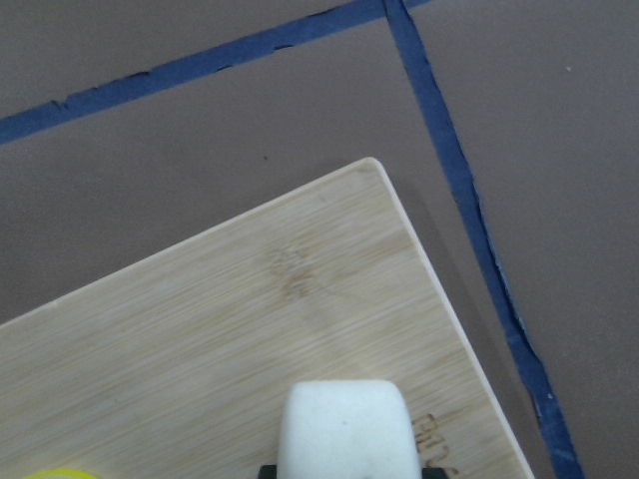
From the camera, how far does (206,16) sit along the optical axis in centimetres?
18.0

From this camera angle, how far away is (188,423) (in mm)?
152

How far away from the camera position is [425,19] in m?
0.180

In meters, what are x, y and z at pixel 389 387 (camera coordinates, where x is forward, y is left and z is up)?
(0.141, -0.021, -0.044)

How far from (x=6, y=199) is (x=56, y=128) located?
3.2 centimetres

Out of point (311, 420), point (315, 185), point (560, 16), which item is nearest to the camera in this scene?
point (311, 420)

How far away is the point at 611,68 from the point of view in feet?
0.583

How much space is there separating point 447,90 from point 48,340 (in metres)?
0.168

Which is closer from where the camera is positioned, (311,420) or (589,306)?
(311,420)

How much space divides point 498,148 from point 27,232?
17.9cm

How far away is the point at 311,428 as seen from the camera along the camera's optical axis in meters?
0.130

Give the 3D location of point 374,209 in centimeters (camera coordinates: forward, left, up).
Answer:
(15.8, -1.9, 1.1)

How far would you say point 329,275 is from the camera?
156mm

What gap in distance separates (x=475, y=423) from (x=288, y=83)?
5.43 inches

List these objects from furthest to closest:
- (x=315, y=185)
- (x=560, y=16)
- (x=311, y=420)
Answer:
(x=560, y=16) > (x=315, y=185) > (x=311, y=420)

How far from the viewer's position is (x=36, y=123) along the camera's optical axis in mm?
177

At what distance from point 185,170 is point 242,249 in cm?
4.2

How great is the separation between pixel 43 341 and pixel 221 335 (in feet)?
0.195

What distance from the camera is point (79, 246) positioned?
17.2cm

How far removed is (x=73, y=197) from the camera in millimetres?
174

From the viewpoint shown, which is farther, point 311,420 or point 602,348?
point 602,348

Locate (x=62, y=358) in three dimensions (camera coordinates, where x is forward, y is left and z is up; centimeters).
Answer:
(15.4, 8.6, -3.9)

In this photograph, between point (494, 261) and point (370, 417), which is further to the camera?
point (494, 261)
